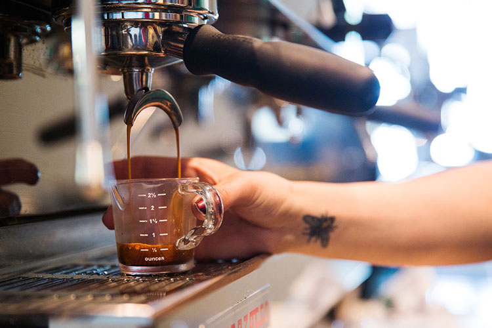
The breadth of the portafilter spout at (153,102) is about 0.037 metres.
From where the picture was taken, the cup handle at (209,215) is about 0.543 metres away.
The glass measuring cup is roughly 0.072 metres across.
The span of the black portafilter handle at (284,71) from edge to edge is 0.035 metres.
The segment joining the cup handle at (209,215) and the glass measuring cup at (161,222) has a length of 0.038 metres.
